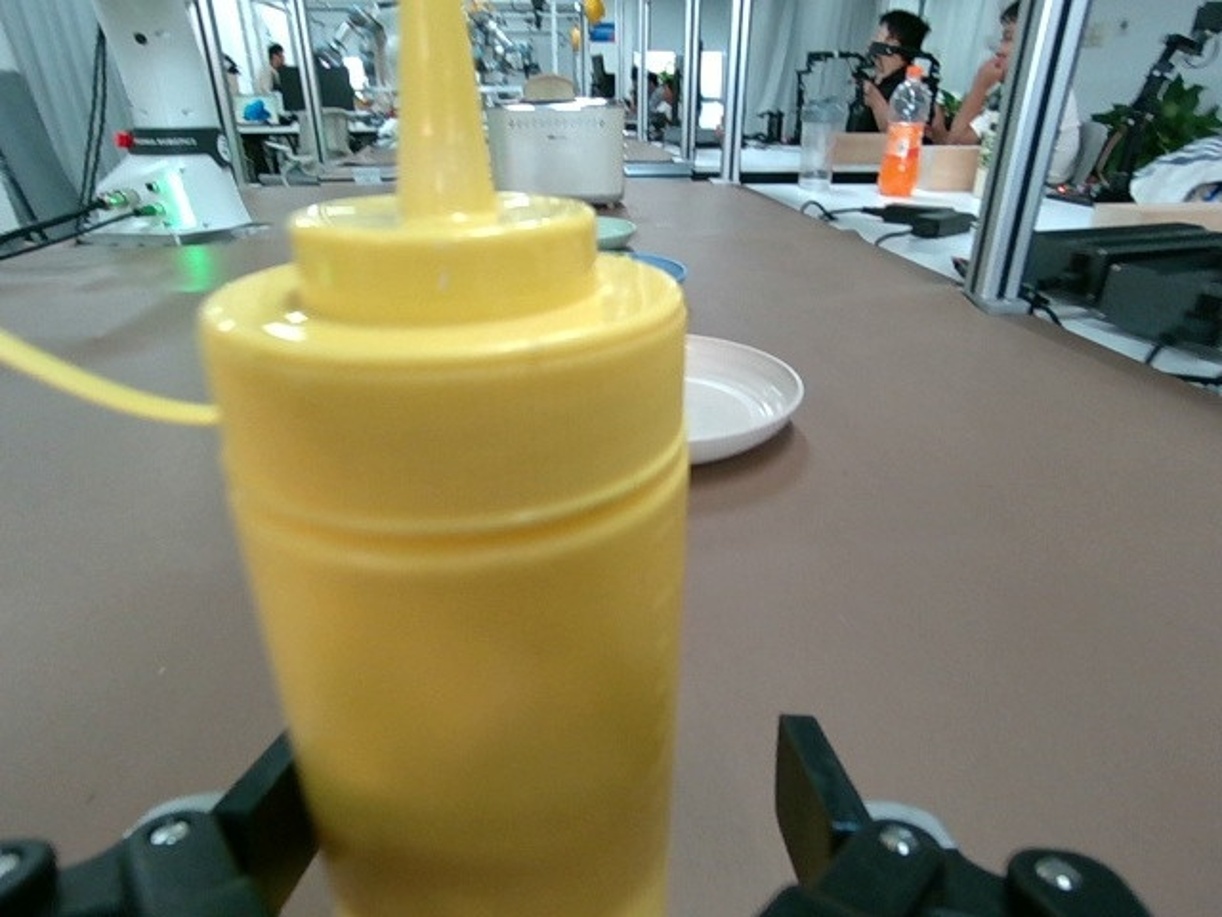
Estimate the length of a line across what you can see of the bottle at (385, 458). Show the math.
Physical span ≈ 5.7 cm
Edges: (222, 458), (688, 458)
Span in pixels = 688 − 222 = 466 px
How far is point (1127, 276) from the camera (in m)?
0.668
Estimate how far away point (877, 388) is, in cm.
51.7
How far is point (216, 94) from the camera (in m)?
1.137
